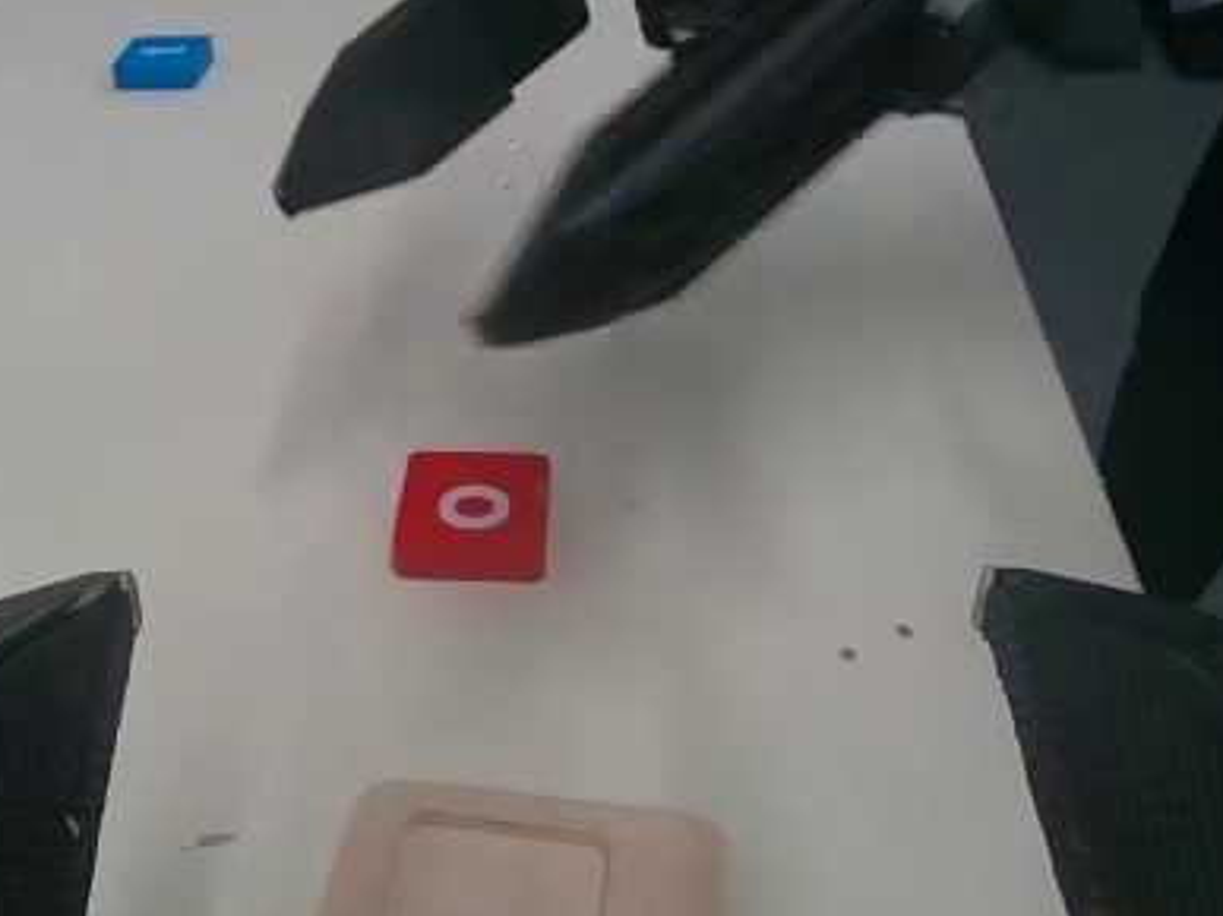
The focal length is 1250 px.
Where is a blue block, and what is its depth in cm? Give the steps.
Position in the image: (159, 58)
Opposite edges: (115, 61), (213, 61)
Apparent size = 213 - 115 = 98 px
Real size ~ 3.9 cm
Depth = focal length * real size / apparent size = 1250 * 3.9 / 98 = 49.7 cm
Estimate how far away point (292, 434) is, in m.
0.313
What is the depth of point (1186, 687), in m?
0.077
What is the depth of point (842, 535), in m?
0.277
